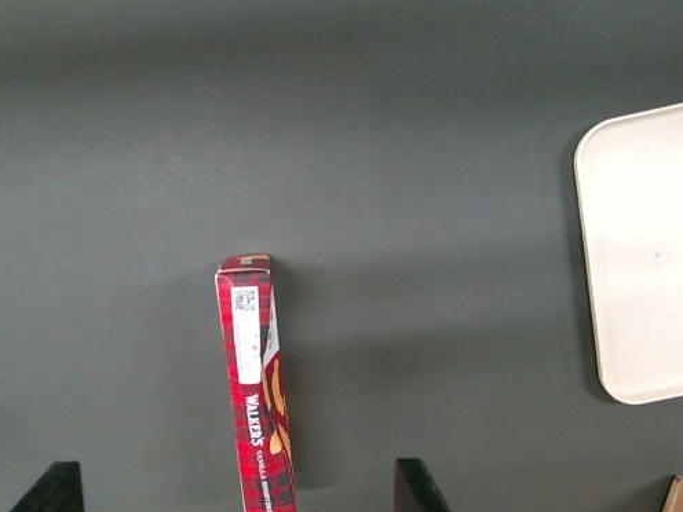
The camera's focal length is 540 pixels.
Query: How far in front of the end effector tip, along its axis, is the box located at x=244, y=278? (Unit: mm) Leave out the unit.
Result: 239
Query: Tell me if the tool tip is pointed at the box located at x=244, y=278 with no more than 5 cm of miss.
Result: Yep
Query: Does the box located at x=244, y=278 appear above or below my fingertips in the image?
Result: Above
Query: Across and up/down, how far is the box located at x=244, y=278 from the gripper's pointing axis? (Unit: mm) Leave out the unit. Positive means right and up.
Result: (-8, 23)
